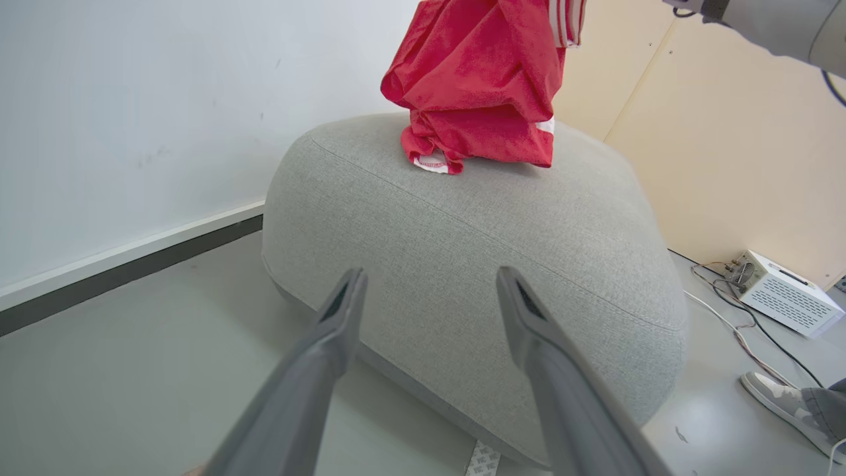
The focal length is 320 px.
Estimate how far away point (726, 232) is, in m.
1.25
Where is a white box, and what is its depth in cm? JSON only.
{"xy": [783, 291], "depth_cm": 108.3}
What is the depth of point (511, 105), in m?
0.37
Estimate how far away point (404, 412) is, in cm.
49.2
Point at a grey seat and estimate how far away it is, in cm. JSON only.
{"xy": [476, 251], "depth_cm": 33.9}
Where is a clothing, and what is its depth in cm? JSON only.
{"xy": [482, 86], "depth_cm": 34.9}
